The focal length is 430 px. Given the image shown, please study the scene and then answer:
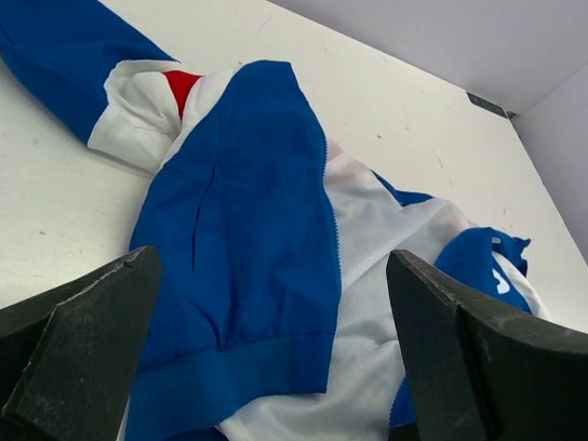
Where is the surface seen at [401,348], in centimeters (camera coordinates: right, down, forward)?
(3.3, 4.0, 13.3)

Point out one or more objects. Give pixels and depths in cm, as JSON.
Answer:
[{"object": "blue panels", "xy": [241, 239], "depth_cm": 33.5}]

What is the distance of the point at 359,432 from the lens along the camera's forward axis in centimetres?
31.1

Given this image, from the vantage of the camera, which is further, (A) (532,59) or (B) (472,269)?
(A) (532,59)

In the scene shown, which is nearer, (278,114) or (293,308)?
(293,308)

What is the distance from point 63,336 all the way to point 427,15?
0.728 meters

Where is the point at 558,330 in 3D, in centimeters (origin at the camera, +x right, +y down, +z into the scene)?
(4.9, 2.0, 7.9)

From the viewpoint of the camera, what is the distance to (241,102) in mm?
376

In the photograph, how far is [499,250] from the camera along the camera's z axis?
44.3 centimetres

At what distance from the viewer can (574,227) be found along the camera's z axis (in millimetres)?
758

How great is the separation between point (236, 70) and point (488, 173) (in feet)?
1.516

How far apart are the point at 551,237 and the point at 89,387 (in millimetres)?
722

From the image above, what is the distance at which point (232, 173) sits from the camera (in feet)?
1.178

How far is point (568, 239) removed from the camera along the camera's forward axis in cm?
68.8

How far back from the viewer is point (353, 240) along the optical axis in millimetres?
410

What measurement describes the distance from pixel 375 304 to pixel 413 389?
0.260 meters

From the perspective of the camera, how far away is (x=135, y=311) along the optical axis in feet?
0.423

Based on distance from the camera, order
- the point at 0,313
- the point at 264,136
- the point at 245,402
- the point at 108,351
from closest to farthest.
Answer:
the point at 0,313
the point at 108,351
the point at 245,402
the point at 264,136
